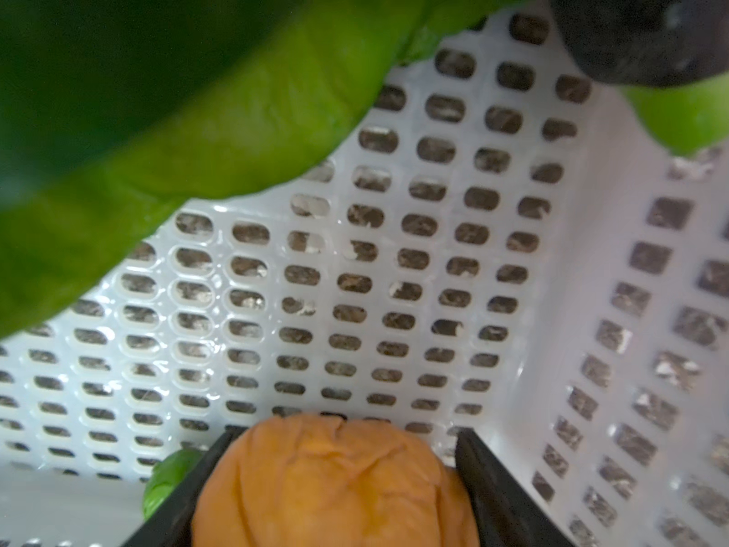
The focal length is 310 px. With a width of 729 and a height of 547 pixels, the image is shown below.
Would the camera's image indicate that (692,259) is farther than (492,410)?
No

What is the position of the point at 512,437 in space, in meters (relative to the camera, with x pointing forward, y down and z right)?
(0.113, 0.054, 0.052)

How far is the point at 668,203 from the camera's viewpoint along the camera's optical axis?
78 mm

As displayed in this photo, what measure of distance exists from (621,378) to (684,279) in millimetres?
27

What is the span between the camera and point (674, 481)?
0.076 meters

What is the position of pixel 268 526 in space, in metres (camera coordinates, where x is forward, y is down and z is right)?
(0.064, 0.050, -0.021)

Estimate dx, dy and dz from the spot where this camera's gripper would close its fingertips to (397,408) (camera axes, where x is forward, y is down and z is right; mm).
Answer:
(15, -6, 19)

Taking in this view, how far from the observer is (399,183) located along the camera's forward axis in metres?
0.085

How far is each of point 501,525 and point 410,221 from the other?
0.068m

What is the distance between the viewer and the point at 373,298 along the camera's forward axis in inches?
3.75

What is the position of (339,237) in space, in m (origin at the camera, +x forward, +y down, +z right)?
(0.089, -0.010, -0.007)

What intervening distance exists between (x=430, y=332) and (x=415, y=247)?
27mm

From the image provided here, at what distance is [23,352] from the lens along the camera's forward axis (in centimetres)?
9.1

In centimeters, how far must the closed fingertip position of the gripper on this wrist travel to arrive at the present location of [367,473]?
2.2

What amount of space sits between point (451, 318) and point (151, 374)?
0.100 meters

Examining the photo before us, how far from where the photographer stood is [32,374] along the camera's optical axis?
94 mm

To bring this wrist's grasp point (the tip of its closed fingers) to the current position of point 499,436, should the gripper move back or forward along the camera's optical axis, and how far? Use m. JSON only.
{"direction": "forward", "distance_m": 0.022}

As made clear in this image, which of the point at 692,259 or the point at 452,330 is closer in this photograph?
the point at 692,259

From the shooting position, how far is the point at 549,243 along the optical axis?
95 mm

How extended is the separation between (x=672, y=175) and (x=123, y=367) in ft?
0.526

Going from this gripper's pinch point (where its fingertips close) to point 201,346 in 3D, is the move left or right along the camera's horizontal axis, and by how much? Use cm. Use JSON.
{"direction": "left", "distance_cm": 4.5}

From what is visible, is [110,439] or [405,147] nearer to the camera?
[405,147]

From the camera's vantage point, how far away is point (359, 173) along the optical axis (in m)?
0.083

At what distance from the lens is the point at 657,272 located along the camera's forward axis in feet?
0.259
